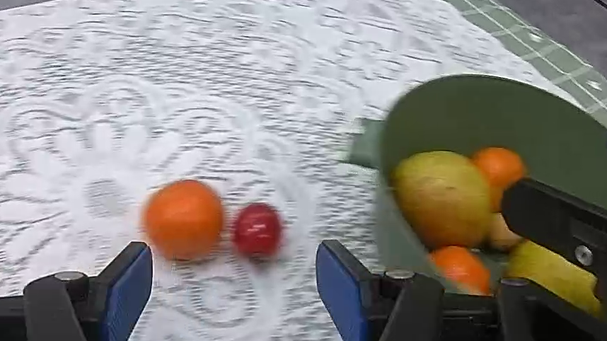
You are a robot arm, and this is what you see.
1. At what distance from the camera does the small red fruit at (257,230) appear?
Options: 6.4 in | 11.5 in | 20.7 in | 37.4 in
11.5 in
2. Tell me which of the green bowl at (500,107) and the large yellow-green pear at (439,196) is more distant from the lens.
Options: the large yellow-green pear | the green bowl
the green bowl
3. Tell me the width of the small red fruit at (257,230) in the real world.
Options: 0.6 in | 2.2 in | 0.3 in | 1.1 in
1.1 in
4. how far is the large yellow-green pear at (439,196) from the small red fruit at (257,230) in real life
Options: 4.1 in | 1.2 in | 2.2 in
4.1 in
